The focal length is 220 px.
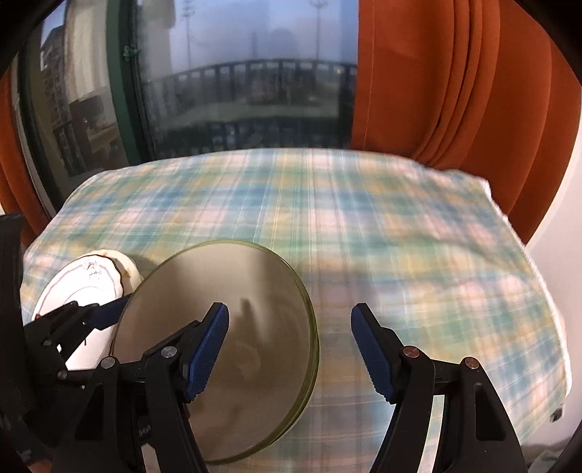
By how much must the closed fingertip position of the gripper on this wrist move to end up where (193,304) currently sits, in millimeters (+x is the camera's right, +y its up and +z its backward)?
(-68, -2, -15)

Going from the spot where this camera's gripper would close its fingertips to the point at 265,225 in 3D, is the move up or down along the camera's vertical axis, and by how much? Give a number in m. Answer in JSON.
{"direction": "up", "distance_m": 0.070}

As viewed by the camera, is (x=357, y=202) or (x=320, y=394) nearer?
(x=320, y=394)

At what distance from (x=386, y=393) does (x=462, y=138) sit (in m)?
0.545

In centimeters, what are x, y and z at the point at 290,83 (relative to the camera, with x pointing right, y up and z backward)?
(0.4, 46.3, -50.0)

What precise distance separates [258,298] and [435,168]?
53.5cm

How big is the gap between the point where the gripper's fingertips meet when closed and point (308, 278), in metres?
0.118

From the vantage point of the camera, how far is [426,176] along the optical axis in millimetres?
426

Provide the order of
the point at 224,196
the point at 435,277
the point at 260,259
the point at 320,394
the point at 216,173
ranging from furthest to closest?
the point at 216,173 > the point at 224,196 > the point at 435,277 > the point at 320,394 > the point at 260,259

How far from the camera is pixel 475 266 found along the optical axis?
245mm

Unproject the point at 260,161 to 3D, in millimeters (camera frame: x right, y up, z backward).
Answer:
(-59, 182, -439)

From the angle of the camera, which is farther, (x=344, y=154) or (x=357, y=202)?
(x=344, y=154)

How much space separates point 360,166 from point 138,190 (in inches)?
18.70

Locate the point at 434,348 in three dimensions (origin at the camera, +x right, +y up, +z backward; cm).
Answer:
(15.0, -10.2, -18.0)

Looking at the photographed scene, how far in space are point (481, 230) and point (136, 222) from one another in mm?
626

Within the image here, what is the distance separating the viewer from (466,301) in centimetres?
21.1

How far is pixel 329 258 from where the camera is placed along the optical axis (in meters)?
0.265

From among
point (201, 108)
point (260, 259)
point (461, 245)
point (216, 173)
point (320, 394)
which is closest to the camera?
point (260, 259)

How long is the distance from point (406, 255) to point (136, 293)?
293 millimetres

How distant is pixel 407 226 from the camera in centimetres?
30.8

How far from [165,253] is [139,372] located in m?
0.236

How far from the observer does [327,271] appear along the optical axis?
25.2 centimetres

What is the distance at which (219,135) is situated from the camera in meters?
0.623

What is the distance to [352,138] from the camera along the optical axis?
47.9 cm

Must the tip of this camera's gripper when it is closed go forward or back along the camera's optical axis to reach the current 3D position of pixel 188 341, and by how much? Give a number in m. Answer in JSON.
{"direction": "back", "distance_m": 0.051}

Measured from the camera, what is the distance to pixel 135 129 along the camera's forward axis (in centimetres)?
52.6

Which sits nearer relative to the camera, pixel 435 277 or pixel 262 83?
pixel 435 277
